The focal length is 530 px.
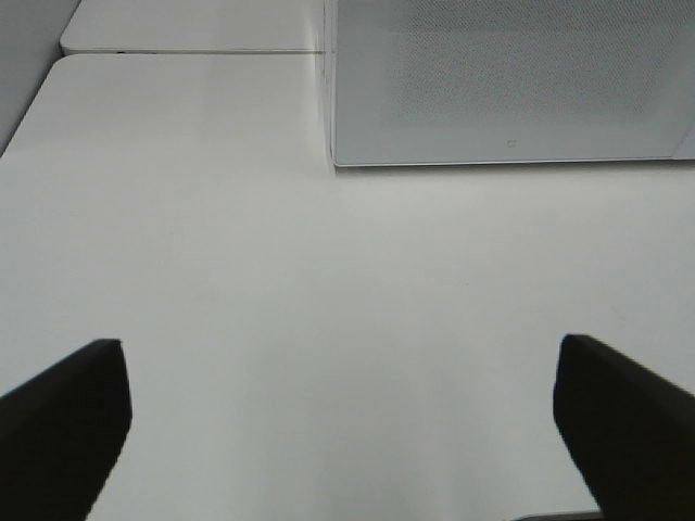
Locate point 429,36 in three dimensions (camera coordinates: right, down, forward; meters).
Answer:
(0.066, -0.158, 0.425)

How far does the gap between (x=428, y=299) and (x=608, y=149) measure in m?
0.246

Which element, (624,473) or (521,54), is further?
(521,54)

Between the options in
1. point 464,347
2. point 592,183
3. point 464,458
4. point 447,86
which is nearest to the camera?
point 464,458

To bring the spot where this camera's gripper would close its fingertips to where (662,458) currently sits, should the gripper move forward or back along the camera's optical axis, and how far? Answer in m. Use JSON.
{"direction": "back", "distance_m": 0.035}

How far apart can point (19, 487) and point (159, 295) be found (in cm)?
37.4

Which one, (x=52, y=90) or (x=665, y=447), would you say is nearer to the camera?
(x=665, y=447)

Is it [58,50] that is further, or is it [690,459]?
[58,50]

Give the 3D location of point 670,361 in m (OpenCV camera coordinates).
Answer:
(0.241, 0.093, 0.401)

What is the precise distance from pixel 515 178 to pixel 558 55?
127mm

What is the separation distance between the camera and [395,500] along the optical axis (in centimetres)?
33.7

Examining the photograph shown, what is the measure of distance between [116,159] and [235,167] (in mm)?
123

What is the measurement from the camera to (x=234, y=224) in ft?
1.620

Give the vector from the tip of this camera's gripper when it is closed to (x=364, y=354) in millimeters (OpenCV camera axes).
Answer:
(14, 57, 284)

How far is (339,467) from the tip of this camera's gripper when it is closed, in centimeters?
25.9

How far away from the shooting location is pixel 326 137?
1.885 feet

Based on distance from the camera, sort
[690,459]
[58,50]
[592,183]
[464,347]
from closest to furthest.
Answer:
[690,459] → [464,347] → [592,183] → [58,50]

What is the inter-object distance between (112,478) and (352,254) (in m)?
0.242

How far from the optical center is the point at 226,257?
1.531ft

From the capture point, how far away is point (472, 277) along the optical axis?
0.452 meters

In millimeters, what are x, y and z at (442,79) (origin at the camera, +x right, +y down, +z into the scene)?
(82, -133, 457)

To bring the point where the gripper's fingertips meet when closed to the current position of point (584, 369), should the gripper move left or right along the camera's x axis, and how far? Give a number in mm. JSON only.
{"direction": "right", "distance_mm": 48}

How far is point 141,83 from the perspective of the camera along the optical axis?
644 millimetres

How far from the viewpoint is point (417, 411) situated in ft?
1.232

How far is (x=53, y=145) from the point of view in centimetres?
56.6

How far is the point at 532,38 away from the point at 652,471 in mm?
408

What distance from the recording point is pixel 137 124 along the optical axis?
59.1 centimetres
